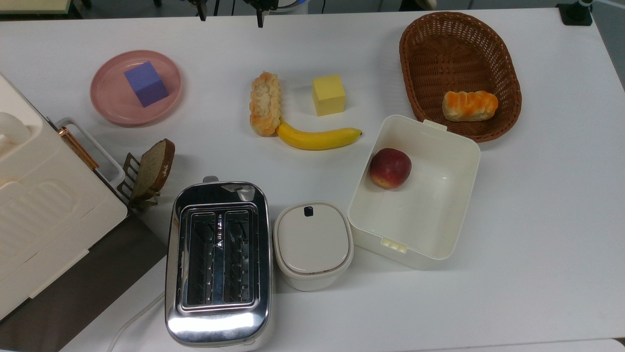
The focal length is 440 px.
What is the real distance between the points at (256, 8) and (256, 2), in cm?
1.2
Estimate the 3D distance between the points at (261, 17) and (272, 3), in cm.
4.3
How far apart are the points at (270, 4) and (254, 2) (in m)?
0.02
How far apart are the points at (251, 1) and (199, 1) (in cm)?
8.1
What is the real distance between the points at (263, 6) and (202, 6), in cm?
10.0
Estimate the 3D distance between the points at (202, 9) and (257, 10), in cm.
9.1
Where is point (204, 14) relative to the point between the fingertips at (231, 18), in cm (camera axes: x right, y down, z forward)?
-4.2, -0.4, -0.8
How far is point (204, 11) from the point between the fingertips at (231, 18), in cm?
4.4
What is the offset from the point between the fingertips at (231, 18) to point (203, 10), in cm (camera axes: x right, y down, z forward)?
-4.1, -0.8, -1.5
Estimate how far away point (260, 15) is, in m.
0.68
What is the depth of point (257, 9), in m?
0.66
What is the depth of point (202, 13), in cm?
68.4
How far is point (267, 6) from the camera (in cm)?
64.8
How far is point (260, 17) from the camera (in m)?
0.68
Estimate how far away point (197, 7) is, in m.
0.67
